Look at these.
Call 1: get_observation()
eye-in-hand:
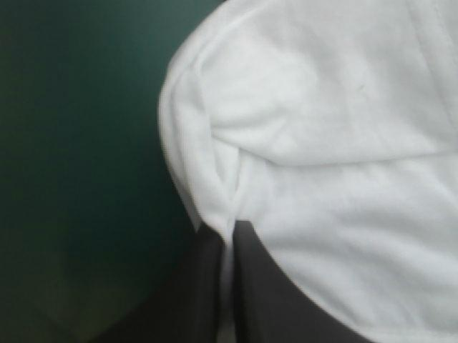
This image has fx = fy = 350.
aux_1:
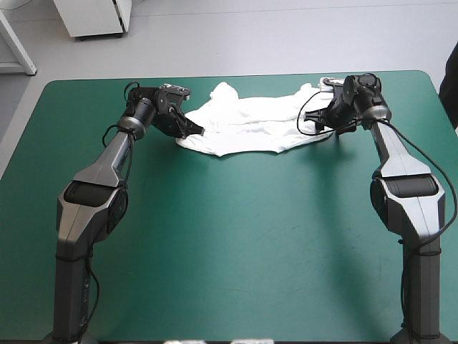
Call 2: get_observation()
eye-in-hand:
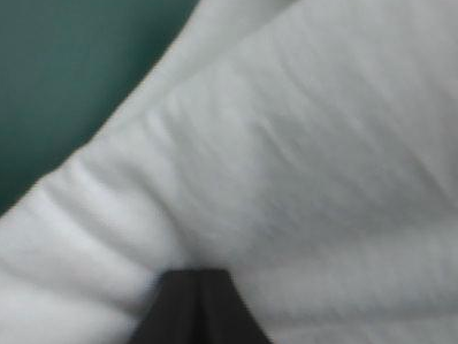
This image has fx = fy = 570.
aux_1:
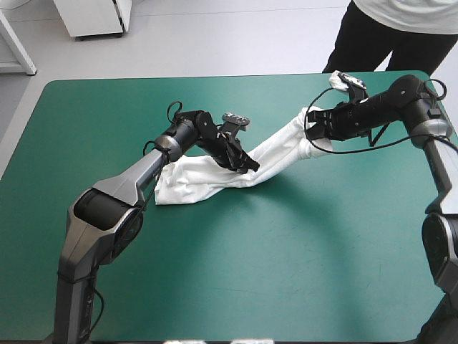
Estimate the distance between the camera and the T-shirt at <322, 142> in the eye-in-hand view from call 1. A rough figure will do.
About 5 in.
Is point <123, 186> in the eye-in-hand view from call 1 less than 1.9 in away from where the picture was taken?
No.
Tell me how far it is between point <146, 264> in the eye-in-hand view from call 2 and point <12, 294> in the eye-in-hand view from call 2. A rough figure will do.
About 1 in.
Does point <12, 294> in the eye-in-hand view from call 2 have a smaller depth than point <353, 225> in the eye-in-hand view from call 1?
Yes.
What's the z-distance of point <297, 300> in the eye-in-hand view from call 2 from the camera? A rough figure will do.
About 5 in.
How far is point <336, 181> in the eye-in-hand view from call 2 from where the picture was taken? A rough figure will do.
About 5 in.
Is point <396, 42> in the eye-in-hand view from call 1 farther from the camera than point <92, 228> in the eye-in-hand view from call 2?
Yes.
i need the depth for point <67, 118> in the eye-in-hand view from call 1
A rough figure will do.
About 5 in.
